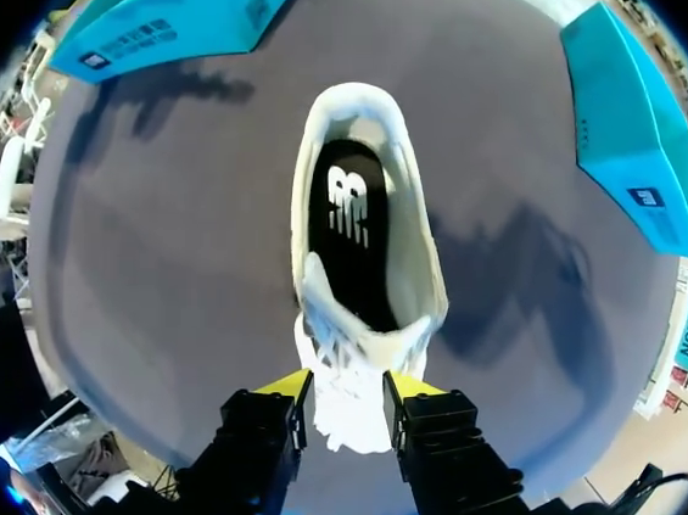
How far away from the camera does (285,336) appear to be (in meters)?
0.234

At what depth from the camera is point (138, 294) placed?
0.766 feet

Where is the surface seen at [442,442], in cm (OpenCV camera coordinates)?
(3.4, 6.3, 6.6)

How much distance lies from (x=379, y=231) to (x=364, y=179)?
0.040 m

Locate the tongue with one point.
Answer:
(346,403)

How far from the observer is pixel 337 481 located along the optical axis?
0.833 ft

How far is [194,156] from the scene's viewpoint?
21.8 cm

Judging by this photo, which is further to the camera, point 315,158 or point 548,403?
point 548,403

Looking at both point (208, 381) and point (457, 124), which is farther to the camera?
point (208, 381)

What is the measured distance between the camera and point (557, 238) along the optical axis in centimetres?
22.0

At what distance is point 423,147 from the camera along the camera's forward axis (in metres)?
0.215

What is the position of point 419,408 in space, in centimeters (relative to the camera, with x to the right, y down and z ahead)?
(2.9, 5.7, 8.2)

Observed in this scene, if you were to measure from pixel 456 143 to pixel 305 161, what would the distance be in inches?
6.33

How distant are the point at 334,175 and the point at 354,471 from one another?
1.143 feet

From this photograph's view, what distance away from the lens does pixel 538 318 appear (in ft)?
0.751

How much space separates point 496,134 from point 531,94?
0.103m

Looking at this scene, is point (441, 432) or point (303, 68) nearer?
point (441, 432)

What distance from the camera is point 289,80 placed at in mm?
209
